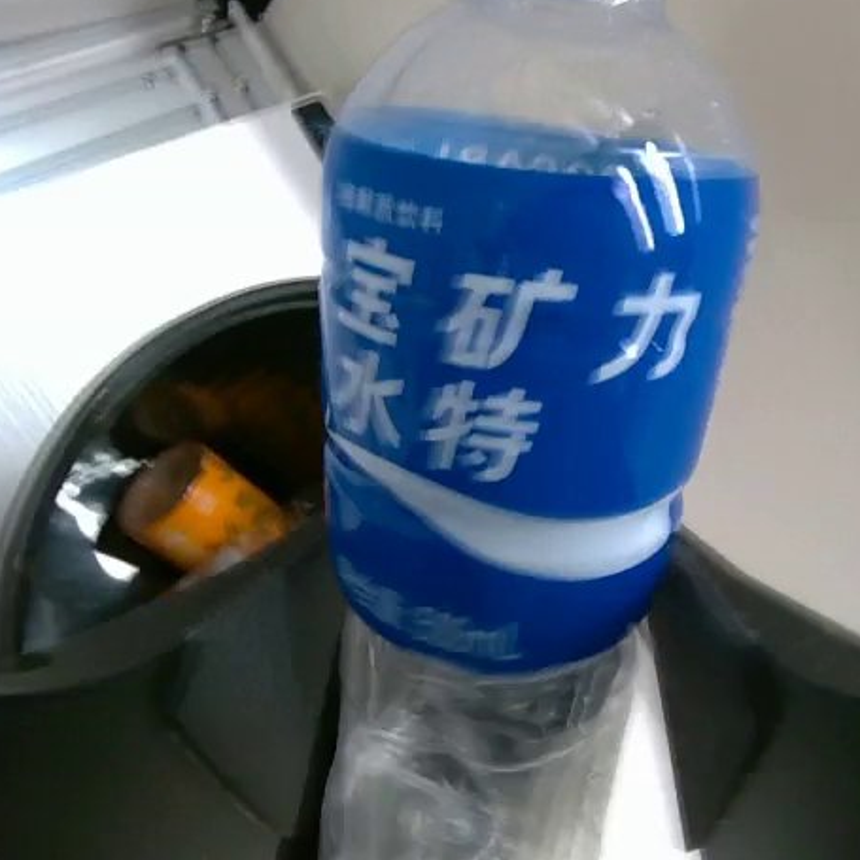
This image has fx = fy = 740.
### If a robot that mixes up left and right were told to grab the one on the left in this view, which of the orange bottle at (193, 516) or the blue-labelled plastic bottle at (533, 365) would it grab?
The blue-labelled plastic bottle

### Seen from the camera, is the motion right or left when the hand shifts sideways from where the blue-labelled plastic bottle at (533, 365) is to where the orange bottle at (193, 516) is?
Left

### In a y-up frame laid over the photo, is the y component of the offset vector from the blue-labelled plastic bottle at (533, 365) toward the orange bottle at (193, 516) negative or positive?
Negative

